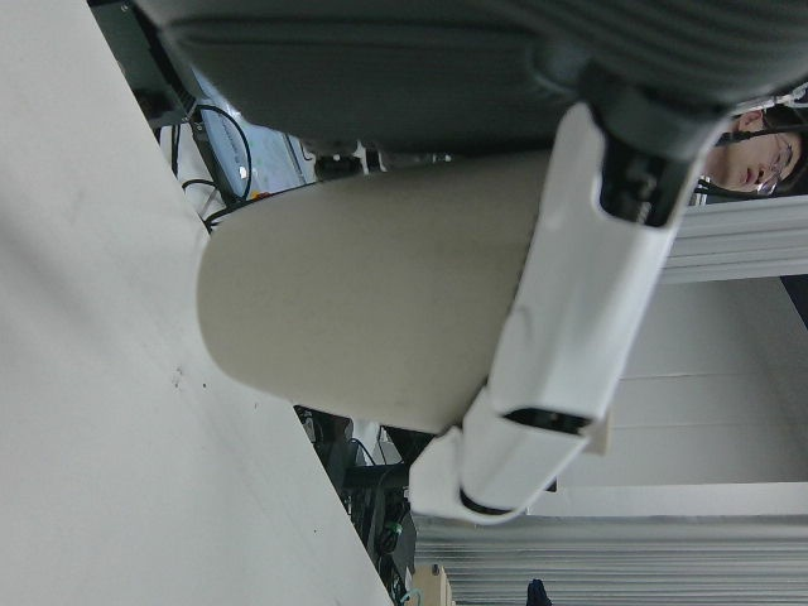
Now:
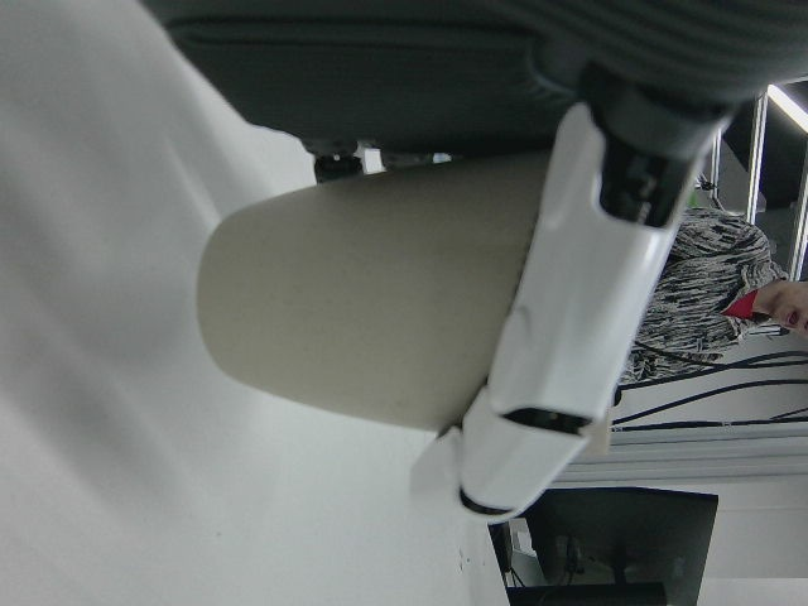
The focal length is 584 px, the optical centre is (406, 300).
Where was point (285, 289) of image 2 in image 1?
moved
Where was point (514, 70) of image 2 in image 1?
on the gripper
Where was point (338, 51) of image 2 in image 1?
on the gripper
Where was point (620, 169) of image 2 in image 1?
on the gripper
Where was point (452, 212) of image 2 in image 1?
moved
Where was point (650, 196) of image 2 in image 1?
on the gripper
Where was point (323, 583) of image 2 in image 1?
out of view
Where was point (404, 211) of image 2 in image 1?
moved
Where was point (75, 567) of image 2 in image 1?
out of view
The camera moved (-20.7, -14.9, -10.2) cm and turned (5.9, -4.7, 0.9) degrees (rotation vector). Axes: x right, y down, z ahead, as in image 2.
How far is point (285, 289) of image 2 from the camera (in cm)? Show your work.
Match in image 1: it moved, so can't triangulate
Estimated depth ≈ 12.6 cm
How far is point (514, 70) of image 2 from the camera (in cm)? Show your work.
Match in image 1: it moves with the camera, so can't triangulate
Estimated depth ≈ 7.5 cm
